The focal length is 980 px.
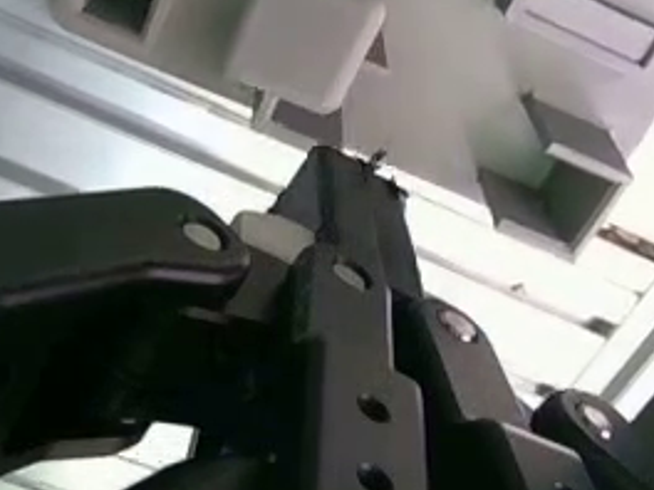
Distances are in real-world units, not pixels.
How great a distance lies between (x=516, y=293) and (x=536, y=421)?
30.1 cm

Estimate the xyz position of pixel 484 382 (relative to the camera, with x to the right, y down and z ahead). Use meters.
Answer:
(0.019, 0.016, 0.118)

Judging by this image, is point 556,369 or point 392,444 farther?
point 556,369

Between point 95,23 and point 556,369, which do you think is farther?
point 556,369

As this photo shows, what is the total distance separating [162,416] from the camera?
11.0cm

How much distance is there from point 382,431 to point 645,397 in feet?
1.232

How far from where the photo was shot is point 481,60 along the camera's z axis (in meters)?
0.353

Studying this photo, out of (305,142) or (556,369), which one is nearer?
(305,142)

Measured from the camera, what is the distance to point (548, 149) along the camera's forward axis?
0.329 metres

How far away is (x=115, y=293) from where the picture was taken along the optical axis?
9.8 centimetres

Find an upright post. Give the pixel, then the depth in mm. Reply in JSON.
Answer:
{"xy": [303, 6], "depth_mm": 202}

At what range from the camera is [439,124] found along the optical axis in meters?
0.366

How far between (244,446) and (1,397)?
26mm

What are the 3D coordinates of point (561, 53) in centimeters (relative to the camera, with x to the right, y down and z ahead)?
(8.2, -6.8, 35.2)

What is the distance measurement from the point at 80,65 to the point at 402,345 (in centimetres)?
26.6

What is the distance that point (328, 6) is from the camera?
20.3 centimetres

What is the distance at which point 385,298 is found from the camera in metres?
0.121

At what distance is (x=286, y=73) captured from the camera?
210mm
